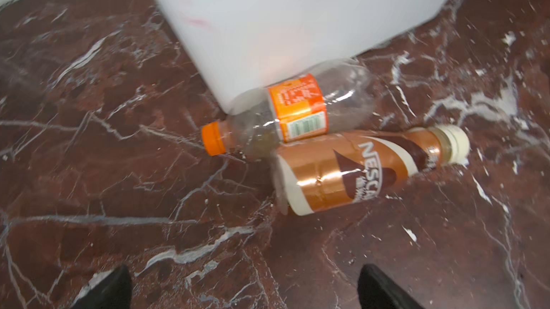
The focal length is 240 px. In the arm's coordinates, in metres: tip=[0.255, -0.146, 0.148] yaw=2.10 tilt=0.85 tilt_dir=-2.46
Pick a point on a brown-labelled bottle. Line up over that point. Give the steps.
Brown-labelled bottle: at (329, 171)
Where the gripper would land: (269, 259)
Offset right in the image ≈ 0.052 m
Offset up in the image ≈ 0.060 m
Image right, in the arm's axes = (cos(yaw), sin(yaw)) = (cos(2.10), sin(2.10)) = (-0.505, 0.863)
Image up, in the arm's axes = (-sin(yaw), cos(yaw)) = (-0.863, -0.505)
Move = offset right × image right + offset up × image up = 0.052 × (-0.505, 0.863) + 0.060 × (-0.863, -0.505) = (-0.078, 0.015) m
Goal = tip + move = (0.255, -0.146) + (-0.078, 0.015) = (0.177, -0.131) m
Distance to move = √((-0.078)² + 0.015²) = 0.079 m
Already lined up (within 0.02 m)? 0.079 ≥ 0.02, so no
